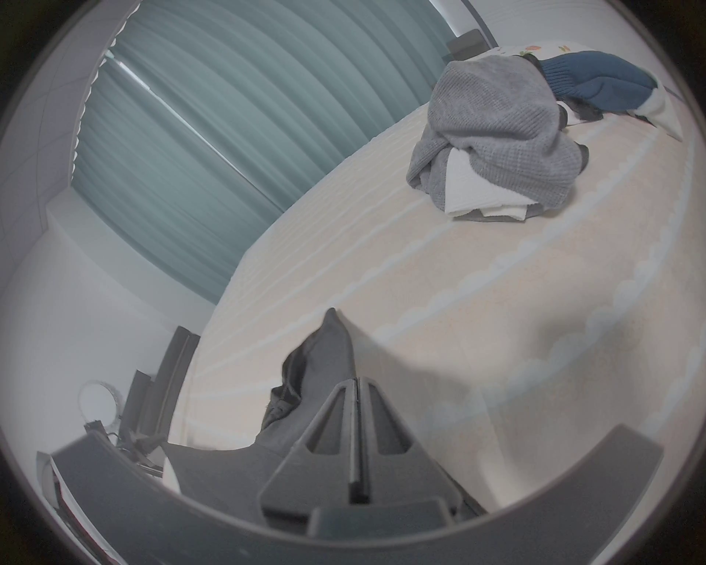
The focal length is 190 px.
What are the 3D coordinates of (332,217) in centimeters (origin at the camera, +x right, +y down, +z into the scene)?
(-4.7, -14.9, 42.5)

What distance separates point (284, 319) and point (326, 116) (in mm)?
1183

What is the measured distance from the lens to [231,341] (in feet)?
1.378

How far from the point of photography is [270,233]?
0.939 m

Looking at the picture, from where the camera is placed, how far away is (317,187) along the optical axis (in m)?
0.847

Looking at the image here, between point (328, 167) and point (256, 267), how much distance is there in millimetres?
838

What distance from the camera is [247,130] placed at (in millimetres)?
871

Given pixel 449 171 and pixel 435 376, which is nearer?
pixel 435 376

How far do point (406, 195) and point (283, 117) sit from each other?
3.687 ft

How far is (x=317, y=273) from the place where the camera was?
0.310 meters

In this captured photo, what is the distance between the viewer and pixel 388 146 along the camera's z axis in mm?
524

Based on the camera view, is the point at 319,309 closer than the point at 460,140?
No

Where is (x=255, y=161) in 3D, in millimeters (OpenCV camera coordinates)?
(-630, -782, 1024)

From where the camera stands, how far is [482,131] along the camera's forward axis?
0.120 metres

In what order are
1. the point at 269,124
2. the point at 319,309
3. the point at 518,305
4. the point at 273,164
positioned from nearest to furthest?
the point at 518,305 < the point at 319,309 < the point at 269,124 < the point at 273,164

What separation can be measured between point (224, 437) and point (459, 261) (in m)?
0.418

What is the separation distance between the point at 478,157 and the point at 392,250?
13.2 centimetres

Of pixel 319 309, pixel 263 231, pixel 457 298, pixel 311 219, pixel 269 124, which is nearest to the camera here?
pixel 457 298

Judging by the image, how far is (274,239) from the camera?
74.5 centimetres

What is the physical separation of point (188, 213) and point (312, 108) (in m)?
1.272

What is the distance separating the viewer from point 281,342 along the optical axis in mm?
265

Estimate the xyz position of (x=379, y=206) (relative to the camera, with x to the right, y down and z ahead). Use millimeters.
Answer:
(46, -129, 309)

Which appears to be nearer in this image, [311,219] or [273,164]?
[311,219]
